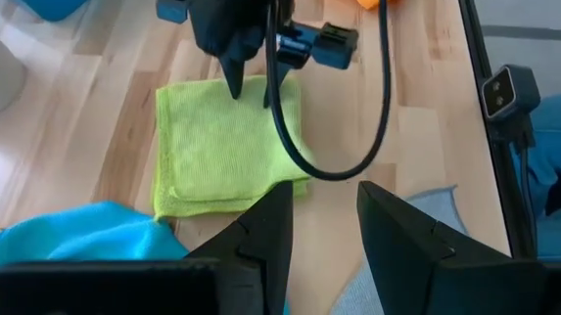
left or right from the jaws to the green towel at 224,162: Left
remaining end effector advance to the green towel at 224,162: 20.0 cm
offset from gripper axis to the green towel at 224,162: 9.0 cm to the left, then 7.5 cm down
